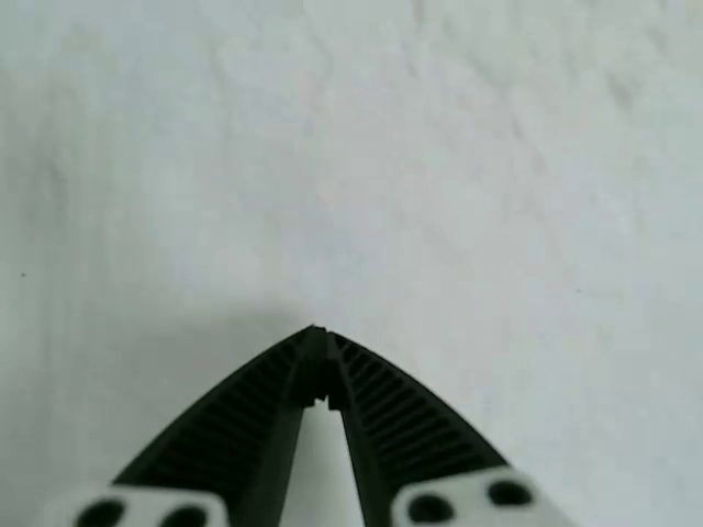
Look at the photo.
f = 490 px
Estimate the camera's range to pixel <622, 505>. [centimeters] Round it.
Close to 13 cm.

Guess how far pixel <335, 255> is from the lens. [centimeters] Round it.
The camera is 14 cm from pixel <335, 255>.

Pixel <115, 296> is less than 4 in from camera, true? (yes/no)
no

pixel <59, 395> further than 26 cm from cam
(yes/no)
no

